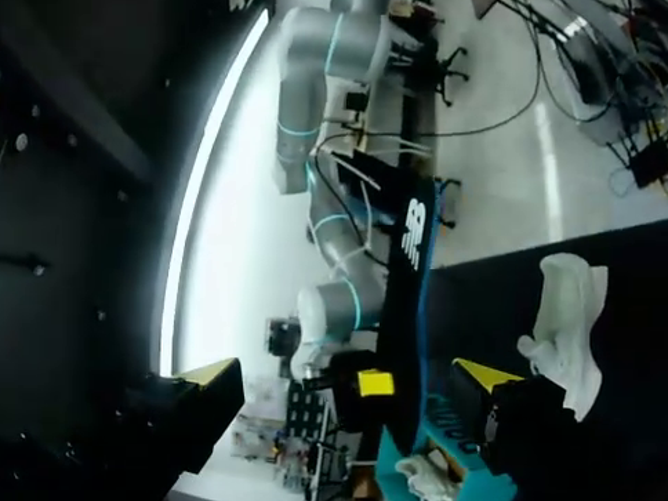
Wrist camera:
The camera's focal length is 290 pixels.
Prompt: Say the depth of the shoe at pixel (x=570, y=327). Measure in metres.
Response: 0.29

Prompt: Say the depth of the insole at pixel (x=405, y=268). Measure in metres.
Response: 0.25

Prompt: Say the depth of the surface at (x=370, y=47). Measure in metres.
Response: 0.36

Prompt: Say the depth of the surface at (x=315, y=453). Measure in metres.
Response: 2.61

Prompt: Say the depth of the surface at (x=196, y=188). Measure in metres.
Response: 2.80

Prompt: Say the depth of the surface at (x=258, y=396). Measure in metres.
Response: 2.65

Prompt: From the viewpoint of this shot, is the surface at (x=98, y=239) under 1.3 meters away? (Y/N)
Response: N

